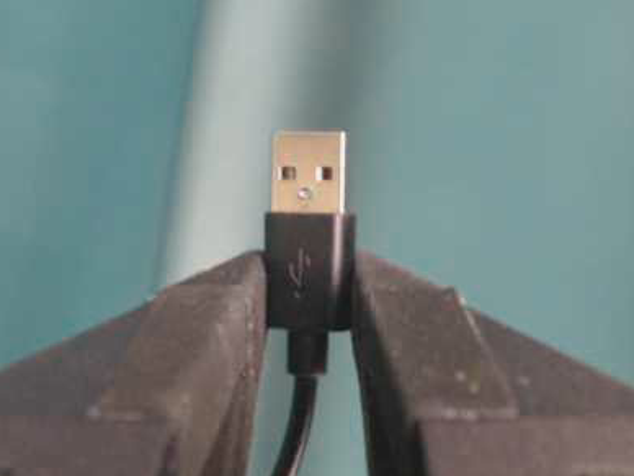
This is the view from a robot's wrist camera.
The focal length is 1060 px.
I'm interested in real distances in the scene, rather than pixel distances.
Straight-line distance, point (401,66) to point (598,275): 10 centimetres.
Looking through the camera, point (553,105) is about 38 centimetres away.
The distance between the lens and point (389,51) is 39 centimetres.
